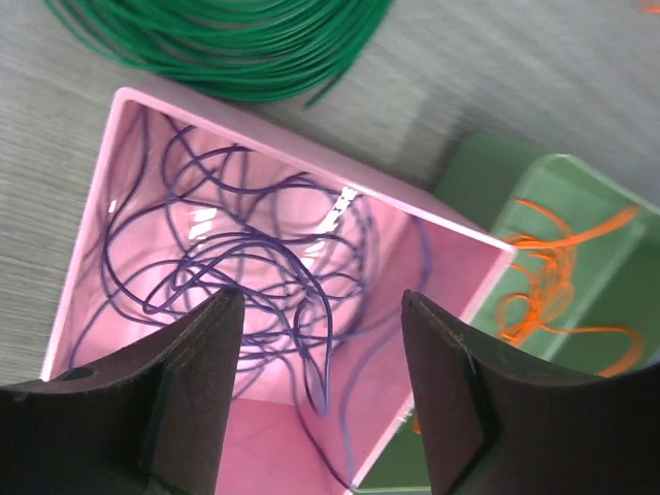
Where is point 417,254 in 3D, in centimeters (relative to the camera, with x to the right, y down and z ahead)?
(4.5, 0.2, 21.0)

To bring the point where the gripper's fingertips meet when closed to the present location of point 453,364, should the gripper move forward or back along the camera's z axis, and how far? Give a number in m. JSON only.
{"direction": "back", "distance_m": 0.059}

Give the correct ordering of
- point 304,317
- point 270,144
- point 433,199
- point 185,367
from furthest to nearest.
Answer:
point 304,317 → point 433,199 → point 270,144 → point 185,367

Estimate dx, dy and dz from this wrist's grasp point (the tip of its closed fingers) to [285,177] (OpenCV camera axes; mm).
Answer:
(-19, -53, 45)

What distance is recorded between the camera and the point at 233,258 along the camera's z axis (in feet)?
0.674

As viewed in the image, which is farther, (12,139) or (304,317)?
(304,317)

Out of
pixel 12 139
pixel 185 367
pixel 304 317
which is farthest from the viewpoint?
pixel 304 317

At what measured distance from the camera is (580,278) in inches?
11.54

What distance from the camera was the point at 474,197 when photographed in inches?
7.48

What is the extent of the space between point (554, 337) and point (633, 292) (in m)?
0.064

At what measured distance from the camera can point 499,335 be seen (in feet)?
0.967

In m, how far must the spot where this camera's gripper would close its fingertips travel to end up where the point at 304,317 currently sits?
0.088

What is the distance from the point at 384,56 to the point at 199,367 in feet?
0.521

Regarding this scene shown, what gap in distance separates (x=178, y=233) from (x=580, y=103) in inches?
9.08

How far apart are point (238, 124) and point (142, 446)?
0.100 meters

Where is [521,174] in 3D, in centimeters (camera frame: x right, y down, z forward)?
(8.0, -3.1, 16.9)

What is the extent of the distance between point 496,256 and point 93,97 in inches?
6.91

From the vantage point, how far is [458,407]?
87 millimetres

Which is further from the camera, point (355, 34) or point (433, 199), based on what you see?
point (433, 199)

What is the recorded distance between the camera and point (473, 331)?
0.330 ft

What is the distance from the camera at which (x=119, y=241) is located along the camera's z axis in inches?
7.29

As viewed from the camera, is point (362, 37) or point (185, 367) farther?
point (362, 37)

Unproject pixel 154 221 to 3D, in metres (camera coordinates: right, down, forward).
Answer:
(-0.082, -0.013, 0.186)

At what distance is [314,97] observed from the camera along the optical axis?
186 mm

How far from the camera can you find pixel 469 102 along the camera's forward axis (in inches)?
8.25

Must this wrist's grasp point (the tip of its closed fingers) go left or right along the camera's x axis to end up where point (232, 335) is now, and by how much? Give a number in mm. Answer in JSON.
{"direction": "left", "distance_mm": 29}

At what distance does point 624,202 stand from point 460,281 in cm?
17.3
